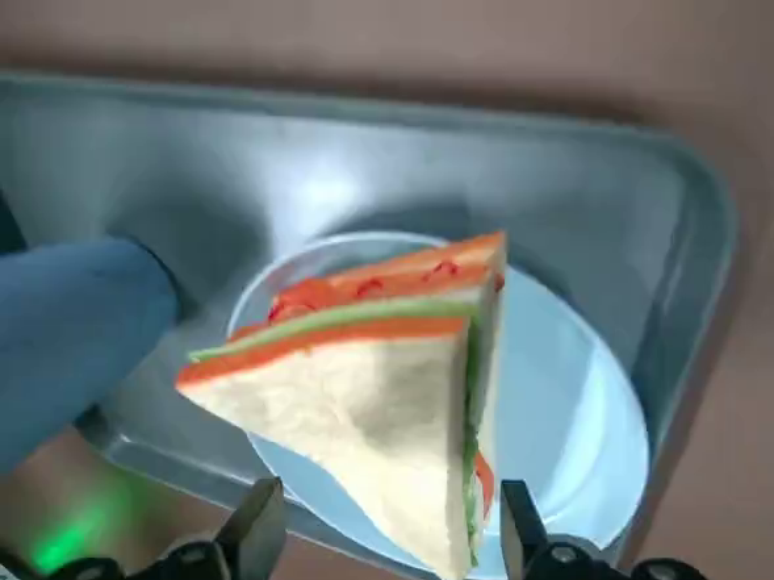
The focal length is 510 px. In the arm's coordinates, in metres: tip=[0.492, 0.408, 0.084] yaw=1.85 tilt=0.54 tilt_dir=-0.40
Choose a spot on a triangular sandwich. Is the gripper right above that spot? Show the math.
Triangular sandwich: pixel (368, 393)
Spot straight below the gripper: (409, 468)
Offset right in the image: about -0.011 m
Offset up in the image: about 0.032 m
Image right, in the arm's axes = (cos(yaw), sin(yaw)) = (cos(1.85), sin(1.85)) = (-0.276, 0.961)
Image up, in the arm's axes = (-sin(yaw), cos(yaw)) = (-0.961, -0.276)
Move = offset right * image right + offset up * image up = -0.011 * (-0.276, 0.961) + 0.032 * (-0.961, -0.276) = (-0.028, -0.019) m
New position = tip + move = (0.492, 0.408) + (-0.028, -0.019) = (0.464, 0.389) m
Length of the move = sqrt((-0.028)^2 + (-0.019)^2) = 0.034 m
Lined up (within 0.02 m)? 0.034 >= 0.02, so no
